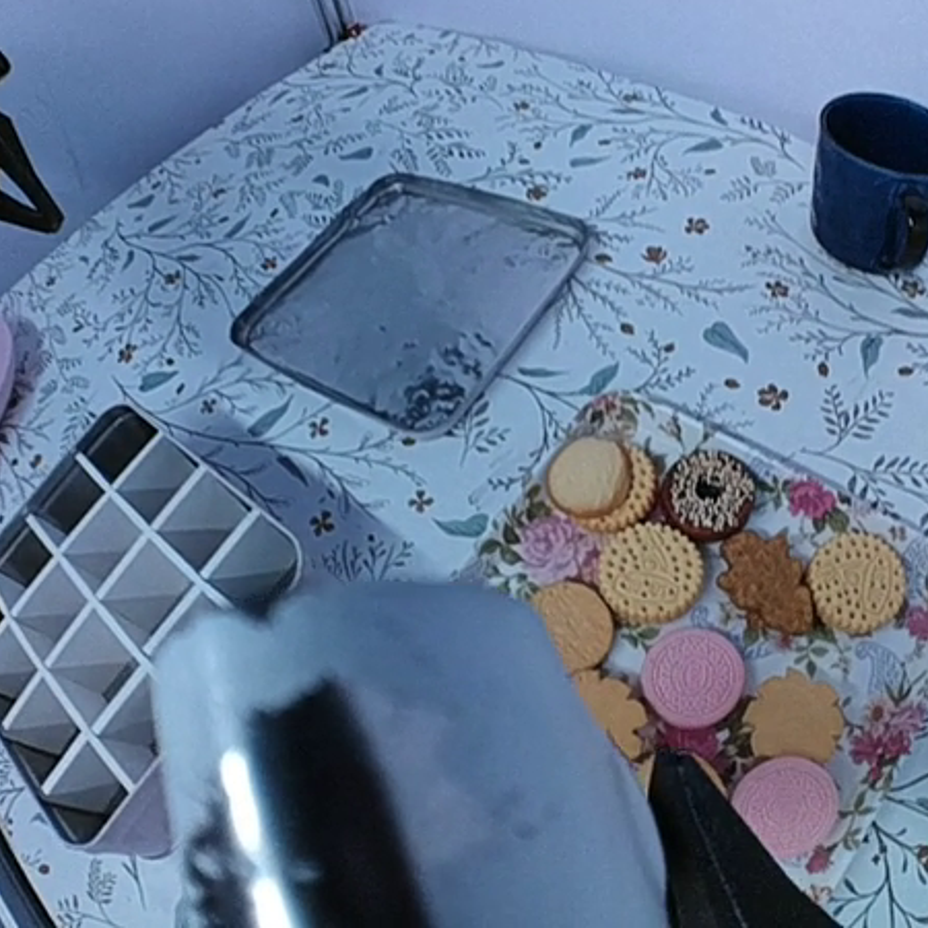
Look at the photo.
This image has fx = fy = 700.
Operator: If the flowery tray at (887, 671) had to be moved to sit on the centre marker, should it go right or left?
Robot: left
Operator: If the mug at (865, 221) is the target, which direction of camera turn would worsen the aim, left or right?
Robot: left
